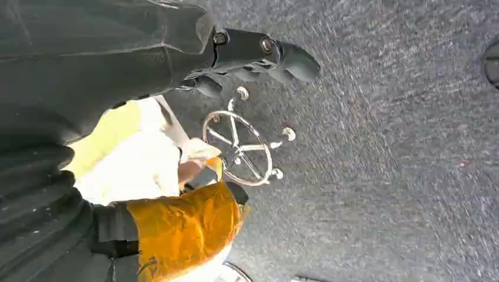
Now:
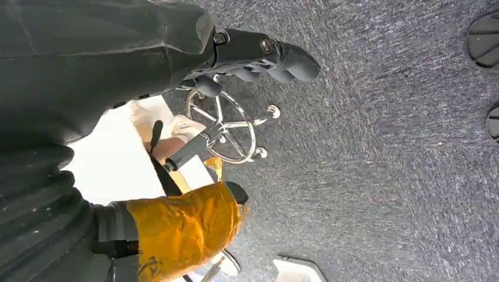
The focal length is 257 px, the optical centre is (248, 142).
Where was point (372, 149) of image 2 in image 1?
[390, 170]
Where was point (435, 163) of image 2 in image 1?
[457, 184]
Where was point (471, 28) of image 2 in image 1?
[487, 53]
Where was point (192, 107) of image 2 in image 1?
[208, 130]
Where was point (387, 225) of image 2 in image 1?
[410, 247]
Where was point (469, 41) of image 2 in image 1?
[487, 65]
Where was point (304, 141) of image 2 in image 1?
[320, 163]
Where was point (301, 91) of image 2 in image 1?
[316, 115]
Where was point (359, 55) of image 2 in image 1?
[374, 79]
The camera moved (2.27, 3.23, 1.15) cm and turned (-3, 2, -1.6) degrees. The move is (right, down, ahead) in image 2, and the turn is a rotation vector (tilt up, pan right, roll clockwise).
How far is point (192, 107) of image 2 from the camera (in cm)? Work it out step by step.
In image 1: (208, 130)
Lens distortion: small
Corrected for the turn = (208, 130) rotated by (3, -2, 1.6) degrees = (199, 115)
Parallax in y = 115 - 107 = 8 px, too small to triangulate
Depth ≈ 99.7 cm
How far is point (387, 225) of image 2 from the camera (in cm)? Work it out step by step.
In image 1: (410, 247)
Lens distortion: small
Corrected for the turn = (410, 247) rotated by (3, -2, 1.6) degrees = (392, 234)
Parallax in y = 234 - 225 = 9 px, too small to triangulate
Depth ≈ 81.4 cm
